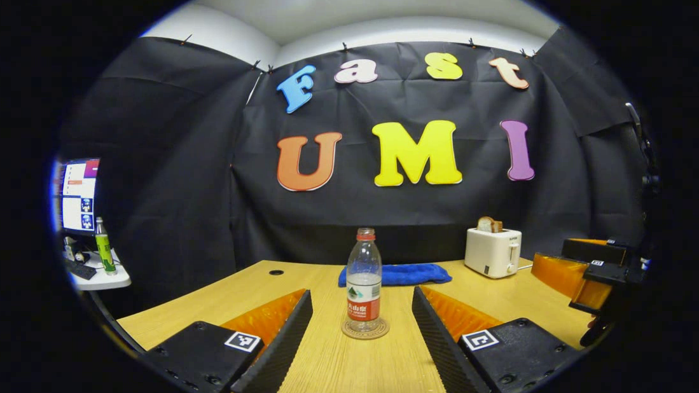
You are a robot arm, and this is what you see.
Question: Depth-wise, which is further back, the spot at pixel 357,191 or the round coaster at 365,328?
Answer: the spot at pixel 357,191

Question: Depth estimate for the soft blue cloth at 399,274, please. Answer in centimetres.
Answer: about 52.4 cm

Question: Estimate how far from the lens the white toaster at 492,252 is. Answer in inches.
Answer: about 17.9 in

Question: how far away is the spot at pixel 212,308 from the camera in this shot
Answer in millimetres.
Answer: about 314 mm

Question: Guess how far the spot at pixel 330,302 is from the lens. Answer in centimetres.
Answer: about 42.1 cm

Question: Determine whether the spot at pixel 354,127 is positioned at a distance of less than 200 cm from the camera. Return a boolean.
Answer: true

